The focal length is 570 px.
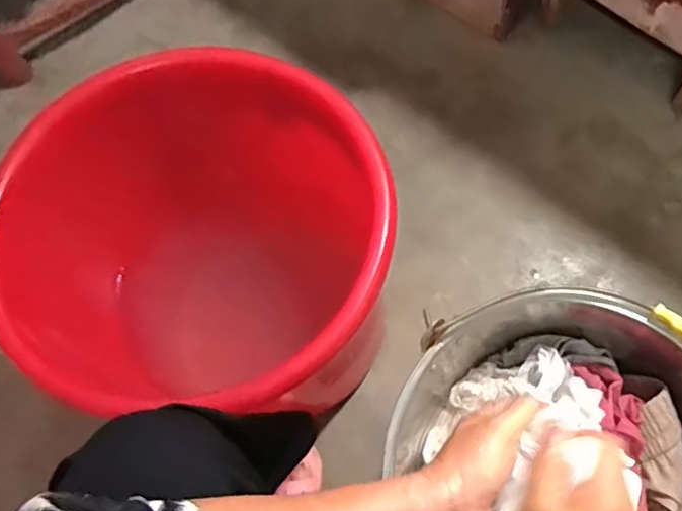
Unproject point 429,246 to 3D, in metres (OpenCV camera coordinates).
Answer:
(0.142, -0.011, 0.883)

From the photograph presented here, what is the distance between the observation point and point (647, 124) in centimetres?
89.9

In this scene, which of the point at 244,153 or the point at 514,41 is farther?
the point at 514,41

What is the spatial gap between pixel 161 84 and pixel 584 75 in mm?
689

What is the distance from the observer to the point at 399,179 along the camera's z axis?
0.913m

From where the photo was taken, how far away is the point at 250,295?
0.852 m

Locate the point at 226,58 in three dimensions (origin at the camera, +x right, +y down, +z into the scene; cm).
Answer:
(-10.4, -18.8, 61.0)

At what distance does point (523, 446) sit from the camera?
1.161ft

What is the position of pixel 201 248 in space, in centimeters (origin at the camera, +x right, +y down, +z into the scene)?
(-17.3, -0.4, 79.6)

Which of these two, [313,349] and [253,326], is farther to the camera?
[253,326]

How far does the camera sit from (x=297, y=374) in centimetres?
46.6

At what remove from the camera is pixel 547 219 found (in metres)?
0.865

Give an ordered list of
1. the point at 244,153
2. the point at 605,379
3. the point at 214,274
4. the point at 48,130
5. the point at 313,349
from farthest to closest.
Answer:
the point at 214,274, the point at 244,153, the point at 48,130, the point at 605,379, the point at 313,349

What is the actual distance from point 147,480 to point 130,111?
379 mm

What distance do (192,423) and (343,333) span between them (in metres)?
0.132

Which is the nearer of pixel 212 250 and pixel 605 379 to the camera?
pixel 605 379

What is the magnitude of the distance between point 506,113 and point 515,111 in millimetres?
16

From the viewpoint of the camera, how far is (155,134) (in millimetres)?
668

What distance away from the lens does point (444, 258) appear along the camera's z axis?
0.872 meters

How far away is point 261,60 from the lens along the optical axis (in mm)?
591

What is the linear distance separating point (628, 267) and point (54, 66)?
100.5 centimetres

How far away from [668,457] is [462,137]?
0.622 metres

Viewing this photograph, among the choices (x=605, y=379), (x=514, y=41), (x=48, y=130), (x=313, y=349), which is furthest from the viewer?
(x=514, y=41)
